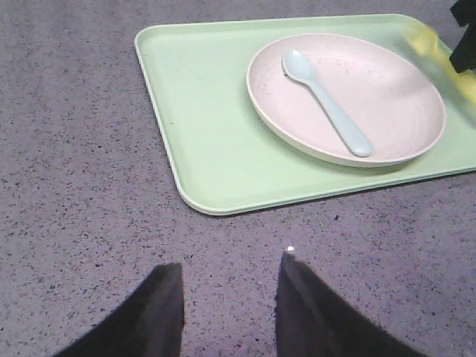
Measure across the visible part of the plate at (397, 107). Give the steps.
Physical size: about 19.5 cm
Edge pixels: (247, 75), (445, 125)
Size in pixels = sqrt((445 - 247)^2 + (125 - 75)^2) = 204 px
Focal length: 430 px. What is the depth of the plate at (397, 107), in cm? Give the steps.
Depth = focal length * physical size / size in pixels = 430 * 19.5 / 204 = 41.1 cm
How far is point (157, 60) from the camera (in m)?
0.468
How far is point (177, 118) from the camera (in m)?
0.413
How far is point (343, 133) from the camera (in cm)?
41.0
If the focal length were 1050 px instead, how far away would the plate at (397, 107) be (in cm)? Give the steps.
Depth = focal length * physical size / size in pixels = 1050 * 19.5 / 204 = 100.4 cm
